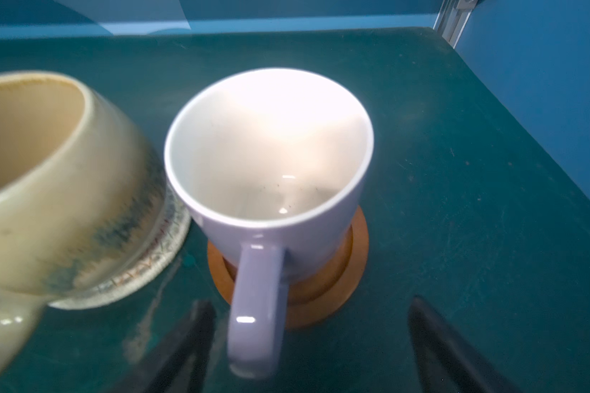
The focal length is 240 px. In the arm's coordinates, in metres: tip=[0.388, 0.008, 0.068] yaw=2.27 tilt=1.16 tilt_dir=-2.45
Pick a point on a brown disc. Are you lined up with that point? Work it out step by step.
Brown disc: pixel (331, 295)
Going straight down, the gripper lands at: (300, 336)
Gap right in the image ≈ 0.019 m
Gap up in the image ≈ 0.019 m
Image right, in the arm's axes = (cos(yaw), sin(yaw)) = (cos(2.27), sin(2.27)) = (-0.644, 0.765)
Image up, in the arm's axes = (-sin(yaw), cos(yaw)) = (-0.765, -0.644)
Move = gap right × image right + gap up × image up = 0.019 × (-0.644, 0.765) + 0.019 × (-0.765, -0.644) = (-0.027, 0.002) m
Target = tip + move = (0.388, 0.008) + (-0.027, 0.002) = (0.361, 0.010) m
Distance to move = √((-0.027)² + 0.002²) = 0.027 m
Lined up (within 0.02 m)? 0.027 ≥ 0.02, so no
